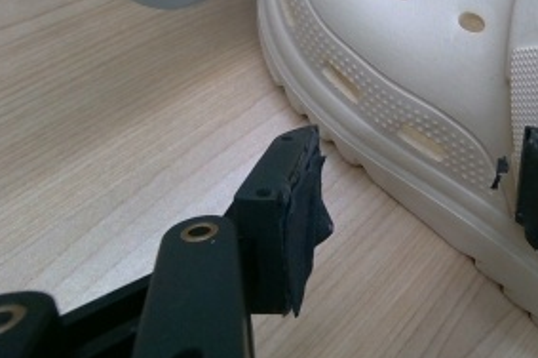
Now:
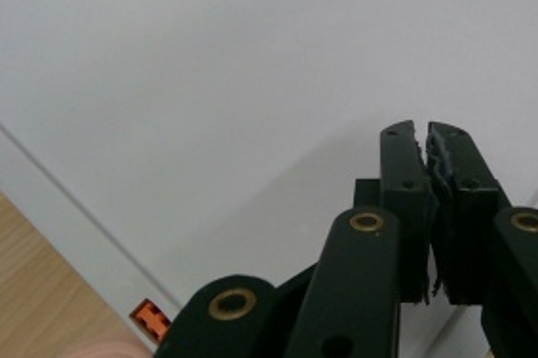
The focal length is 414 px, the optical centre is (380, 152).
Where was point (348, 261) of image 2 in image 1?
on the gripper
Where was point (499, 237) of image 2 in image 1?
on the gripper
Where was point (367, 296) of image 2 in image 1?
on the gripper
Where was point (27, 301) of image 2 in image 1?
out of view
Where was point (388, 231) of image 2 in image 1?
on the gripper
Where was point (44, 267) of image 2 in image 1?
out of view
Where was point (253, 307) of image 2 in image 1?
on the gripper
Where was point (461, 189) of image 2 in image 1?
on the gripper
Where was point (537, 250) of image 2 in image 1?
on the gripper
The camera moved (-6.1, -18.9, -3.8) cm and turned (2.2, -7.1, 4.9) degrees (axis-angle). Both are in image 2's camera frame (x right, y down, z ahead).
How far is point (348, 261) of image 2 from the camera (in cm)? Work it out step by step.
In image 1: it moves with the camera, so can't triangulate
Depth by eye ~ 6.1 cm
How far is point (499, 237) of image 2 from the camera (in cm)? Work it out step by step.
In image 1: it moves with the camera, so can't triangulate
Depth by eye ~ 6.8 cm
